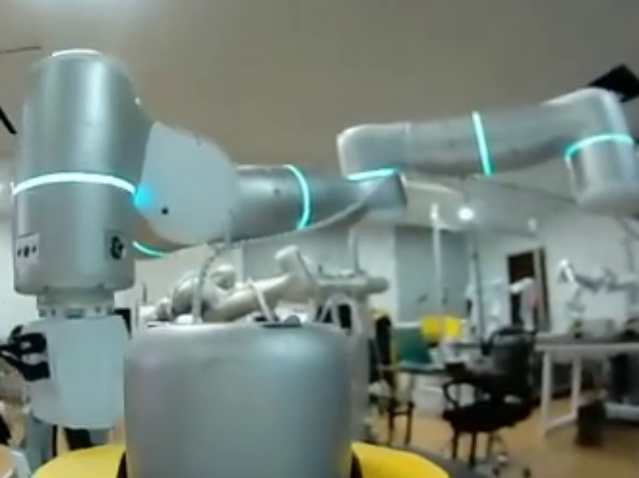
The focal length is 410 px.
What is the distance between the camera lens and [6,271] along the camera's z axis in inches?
141.28

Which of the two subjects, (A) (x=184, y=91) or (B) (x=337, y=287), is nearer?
(B) (x=337, y=287)

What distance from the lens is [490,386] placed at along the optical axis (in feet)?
7.36

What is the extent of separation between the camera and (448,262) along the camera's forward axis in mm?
5150

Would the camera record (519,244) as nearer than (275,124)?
No

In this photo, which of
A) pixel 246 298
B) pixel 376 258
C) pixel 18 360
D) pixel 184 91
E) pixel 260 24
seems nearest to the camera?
pixel 18 360

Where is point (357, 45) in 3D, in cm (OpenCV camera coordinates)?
(27.8, -122.6, 240.3)

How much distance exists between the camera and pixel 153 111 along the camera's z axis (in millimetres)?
2906

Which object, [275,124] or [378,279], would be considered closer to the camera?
[378,279]

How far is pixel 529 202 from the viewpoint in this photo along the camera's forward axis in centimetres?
537.4

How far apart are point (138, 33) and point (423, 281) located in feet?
14.87

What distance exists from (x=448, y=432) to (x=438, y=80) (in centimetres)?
270.7

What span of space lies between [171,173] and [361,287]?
1744 millimetres

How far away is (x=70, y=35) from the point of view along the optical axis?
6.102 feet

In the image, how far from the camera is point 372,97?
9.984 feet

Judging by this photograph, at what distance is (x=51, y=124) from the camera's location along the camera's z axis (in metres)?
0.24

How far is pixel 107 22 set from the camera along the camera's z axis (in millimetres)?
1851

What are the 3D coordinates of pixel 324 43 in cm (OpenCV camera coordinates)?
(7.0, -122.5, 237.5)

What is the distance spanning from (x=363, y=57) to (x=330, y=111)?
734 mm

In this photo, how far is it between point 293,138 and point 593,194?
3.29 meters

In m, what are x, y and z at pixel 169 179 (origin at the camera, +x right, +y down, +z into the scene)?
(-0.120, -0.050, 0.314)

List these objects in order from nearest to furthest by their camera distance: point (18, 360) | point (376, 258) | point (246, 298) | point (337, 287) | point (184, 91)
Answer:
1. point (18, 360)
2. point (246, 298)
3. point (337, 287)
4. point (184, 91)
5. point (376, 258)

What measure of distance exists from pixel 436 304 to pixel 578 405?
250.8cm
